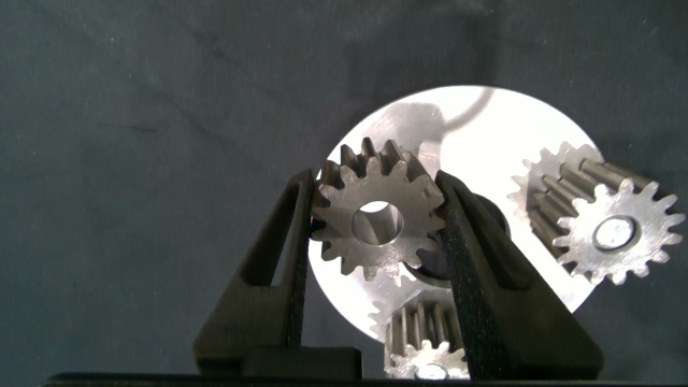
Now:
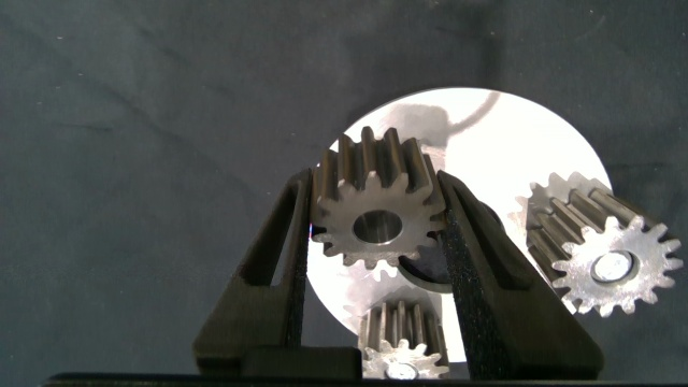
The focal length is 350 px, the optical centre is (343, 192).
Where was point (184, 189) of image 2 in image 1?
[227, 191]
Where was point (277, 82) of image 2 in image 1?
[328, 85]
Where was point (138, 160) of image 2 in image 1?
[181, 161]
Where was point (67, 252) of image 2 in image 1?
[102, 252]
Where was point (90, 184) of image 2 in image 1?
[131, 184]
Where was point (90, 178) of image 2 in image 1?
[132, 179]
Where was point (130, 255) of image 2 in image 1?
[167, 256]
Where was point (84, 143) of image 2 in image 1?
[128, 143]
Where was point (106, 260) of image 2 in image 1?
[142, 261]
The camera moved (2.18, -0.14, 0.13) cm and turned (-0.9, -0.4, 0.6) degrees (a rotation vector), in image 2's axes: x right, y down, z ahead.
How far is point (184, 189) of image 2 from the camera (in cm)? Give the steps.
In image 1: (227, 191)
Lens distortion: small
Corrected for the turn = (227, 191) rotated by (0.9, 0.4, -0.6) degrees = (230, 187)
Disparity in x = 230 - 184 = 46 px
Pixels from centre = 230 - 343 = -113 px
Depth = (focal length · move right - pixels from centre · move ahead) / disparity = (350 · 2.18 - (-113) · 0.13) / 46 = (763 - (-14.69)) / 46 = 777.69 / 46 = 16.9 cm
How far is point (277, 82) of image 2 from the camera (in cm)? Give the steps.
In image 1: (328, 85)
Lens distortion: small
Corrected for the turn = (328, 85) rotated by (0.9, 0.4, -0.6) degrees = (329, 79)
Disparity in x = 329 - 277 = 52 px
Pixels from centre = 329 - 343 = -14 px
Depth = (focal length · move right - pixels from centre · move ahead) / disparity = (350 · 2.18 - (-14) · 0.13) / 52 = (763 - (-1.82)) / 52 = 764.82 / 52 = 14.7 cm
